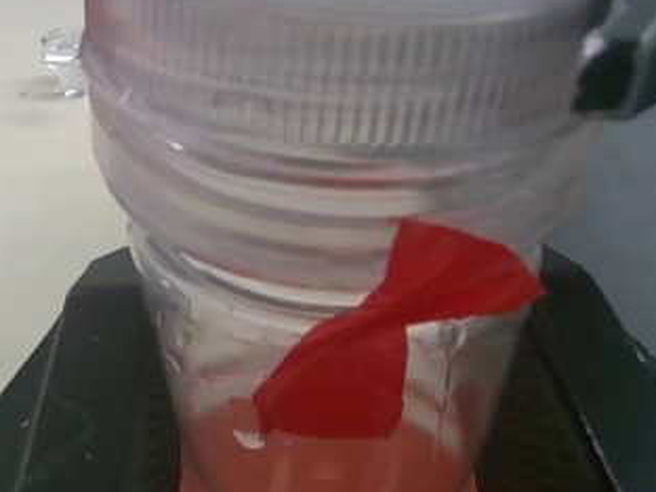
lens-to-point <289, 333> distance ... 6 centimeters
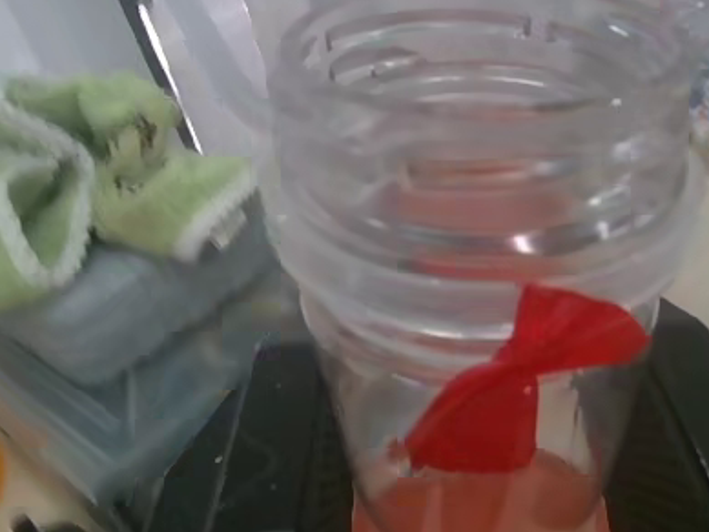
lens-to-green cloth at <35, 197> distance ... 32 centimeters
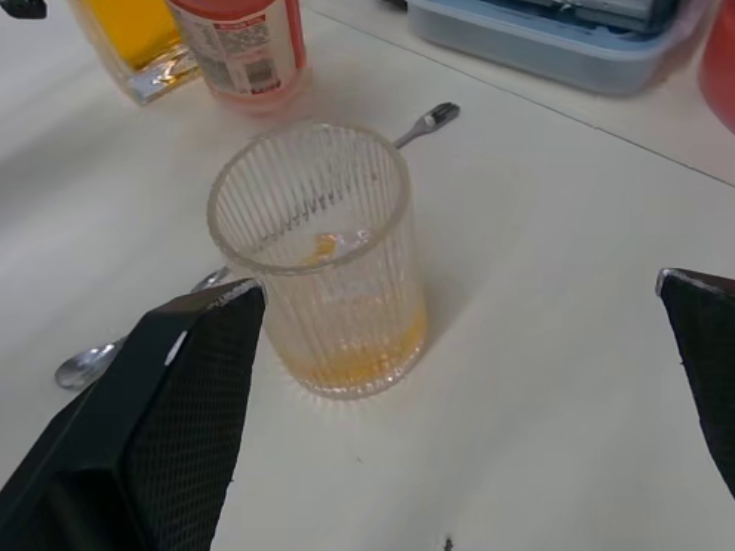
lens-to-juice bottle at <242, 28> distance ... 29 centimeters
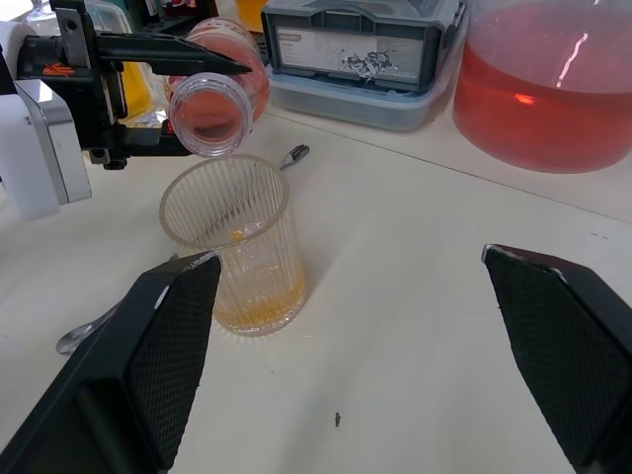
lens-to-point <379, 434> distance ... 21 centimeters
